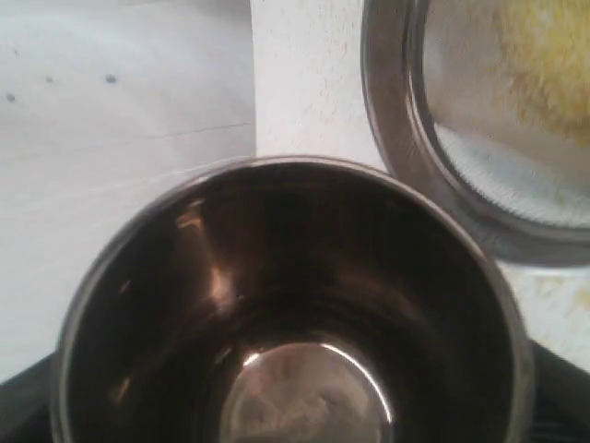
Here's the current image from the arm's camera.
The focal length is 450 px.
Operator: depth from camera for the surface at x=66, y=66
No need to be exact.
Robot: roughly 485 mm
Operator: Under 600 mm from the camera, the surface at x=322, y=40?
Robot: yes
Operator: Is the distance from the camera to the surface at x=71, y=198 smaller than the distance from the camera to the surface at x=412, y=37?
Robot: no
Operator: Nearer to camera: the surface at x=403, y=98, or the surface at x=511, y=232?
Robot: the surface at x=511, y=232
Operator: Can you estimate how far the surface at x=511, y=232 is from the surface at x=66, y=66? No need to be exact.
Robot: roughly 457 mm
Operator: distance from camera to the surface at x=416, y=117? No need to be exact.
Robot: roughly 304 mm
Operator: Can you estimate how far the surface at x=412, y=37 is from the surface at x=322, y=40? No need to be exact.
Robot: roughly 136 mm
